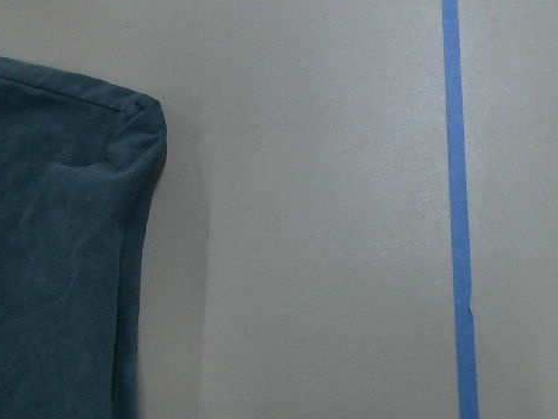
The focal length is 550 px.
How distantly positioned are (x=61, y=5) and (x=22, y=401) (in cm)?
26.5

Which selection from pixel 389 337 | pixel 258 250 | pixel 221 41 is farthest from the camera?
pixel 221 41

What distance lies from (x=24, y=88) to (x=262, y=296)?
21.0 centimetres

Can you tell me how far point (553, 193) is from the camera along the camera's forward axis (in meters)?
0.308

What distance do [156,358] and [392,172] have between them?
173mm

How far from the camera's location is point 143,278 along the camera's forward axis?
32.8cm

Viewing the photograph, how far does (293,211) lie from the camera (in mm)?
326

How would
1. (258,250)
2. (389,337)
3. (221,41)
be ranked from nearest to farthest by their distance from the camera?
(389,337), (258,250), (221,41)

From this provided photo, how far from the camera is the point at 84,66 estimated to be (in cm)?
38.3

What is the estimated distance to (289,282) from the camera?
1.021 feet

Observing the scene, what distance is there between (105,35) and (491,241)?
0.938 feet

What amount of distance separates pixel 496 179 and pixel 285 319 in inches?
5.75

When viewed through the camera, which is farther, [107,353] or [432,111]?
[432,111]

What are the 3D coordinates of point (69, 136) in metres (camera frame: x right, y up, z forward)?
(-0.133, 0.046, 0.362)

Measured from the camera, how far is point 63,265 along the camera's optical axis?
0.323 m

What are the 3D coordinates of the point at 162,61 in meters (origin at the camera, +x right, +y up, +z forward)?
(-0.076, 0.097, 0.375)

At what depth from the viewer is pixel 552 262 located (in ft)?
0.967

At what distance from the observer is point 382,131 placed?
335 mm

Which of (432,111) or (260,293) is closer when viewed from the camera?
(260,293)

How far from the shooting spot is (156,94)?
36.7 centimetres

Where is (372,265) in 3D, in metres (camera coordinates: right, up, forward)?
(0.053, -0.032, 0.308)
